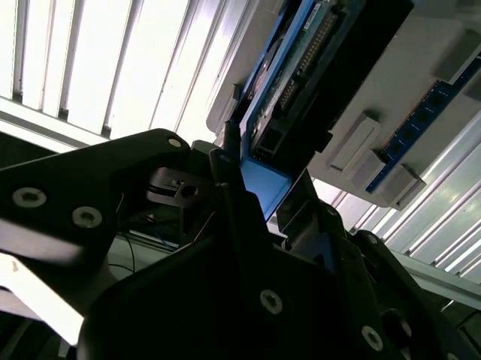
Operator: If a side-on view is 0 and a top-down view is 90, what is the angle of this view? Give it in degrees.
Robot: 58°
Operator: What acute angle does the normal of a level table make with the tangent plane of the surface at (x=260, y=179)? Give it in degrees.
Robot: 83°
